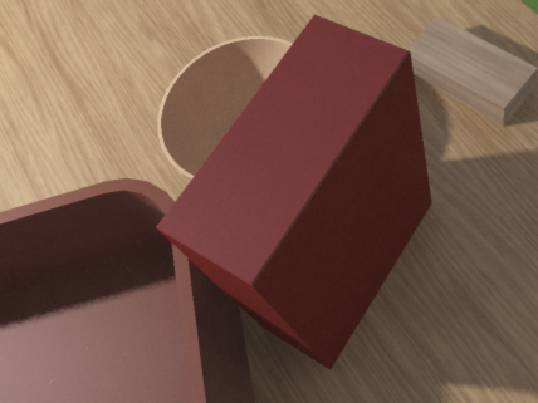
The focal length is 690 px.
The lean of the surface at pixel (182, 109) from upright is 14°.
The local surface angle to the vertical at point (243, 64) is 16°.
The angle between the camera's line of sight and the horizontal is 60°.
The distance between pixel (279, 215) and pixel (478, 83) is 21.9 cm.
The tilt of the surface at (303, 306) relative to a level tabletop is 90°.
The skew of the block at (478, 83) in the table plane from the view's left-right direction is 43°.
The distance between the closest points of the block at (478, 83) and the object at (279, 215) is 7.1 cm.
